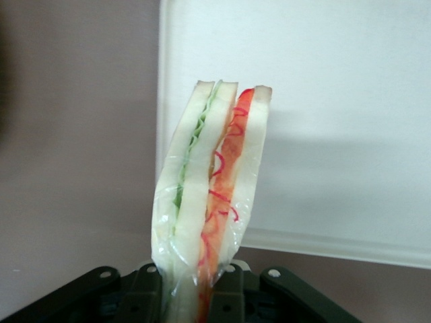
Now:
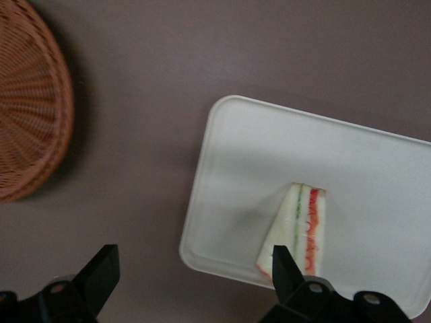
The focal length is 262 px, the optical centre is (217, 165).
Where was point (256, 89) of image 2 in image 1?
out of view
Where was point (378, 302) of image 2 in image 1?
on the gripper
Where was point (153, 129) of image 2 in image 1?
[93, 51]
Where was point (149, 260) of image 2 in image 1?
[125, 234]
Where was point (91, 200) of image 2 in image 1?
[36, 165]
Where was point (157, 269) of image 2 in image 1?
[137, 244]
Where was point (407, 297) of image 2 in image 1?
out of view
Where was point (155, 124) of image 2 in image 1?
[93, 43]
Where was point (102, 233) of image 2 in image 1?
[59, 208]
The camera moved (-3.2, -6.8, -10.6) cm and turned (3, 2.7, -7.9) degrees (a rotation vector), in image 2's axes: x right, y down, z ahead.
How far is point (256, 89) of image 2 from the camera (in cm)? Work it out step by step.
Match in image 1: out of view, so can't triangulate
Depth ≈ 34.3 cm
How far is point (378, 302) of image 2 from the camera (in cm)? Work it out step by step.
Match in image 1: it moves with the camera, so can't triangulate
Depth ≈ 9.2 cm
